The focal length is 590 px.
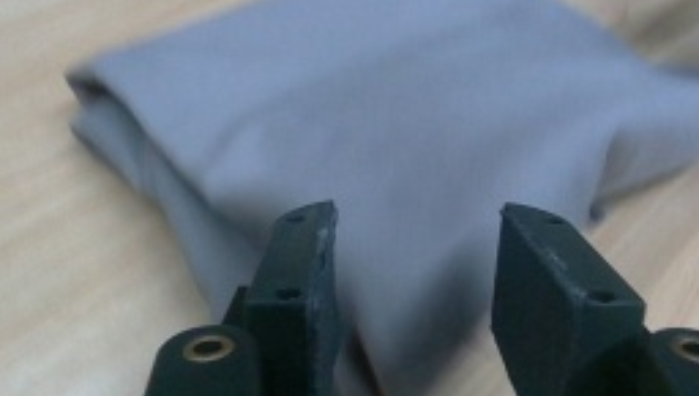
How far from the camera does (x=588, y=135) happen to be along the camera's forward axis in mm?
196

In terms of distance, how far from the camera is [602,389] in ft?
0.25

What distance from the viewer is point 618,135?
201mm

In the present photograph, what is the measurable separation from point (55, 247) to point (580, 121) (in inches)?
7.21

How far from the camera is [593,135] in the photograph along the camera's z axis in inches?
7.73

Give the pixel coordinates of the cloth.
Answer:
[400, 86]

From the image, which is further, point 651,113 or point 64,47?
point 64,47

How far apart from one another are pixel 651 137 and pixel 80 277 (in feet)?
0.67

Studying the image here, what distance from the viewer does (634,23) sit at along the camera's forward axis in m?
0.30

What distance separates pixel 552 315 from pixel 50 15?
277mm

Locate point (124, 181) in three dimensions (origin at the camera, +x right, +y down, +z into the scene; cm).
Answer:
(-8.3, -0.6, 22.2)

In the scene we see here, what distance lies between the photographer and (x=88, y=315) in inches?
7.42

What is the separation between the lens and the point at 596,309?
0.241 ft

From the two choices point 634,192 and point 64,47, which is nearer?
point 634,192

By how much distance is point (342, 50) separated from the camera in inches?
9.49

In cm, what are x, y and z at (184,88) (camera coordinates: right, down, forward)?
(-5.8, -3.8, 21.2)

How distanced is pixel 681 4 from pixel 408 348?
261 mm

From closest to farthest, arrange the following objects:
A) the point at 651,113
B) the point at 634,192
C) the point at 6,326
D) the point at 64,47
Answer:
the point at 6,326 → the point at 651,113 → the point at 634,192 → the point at 64,47
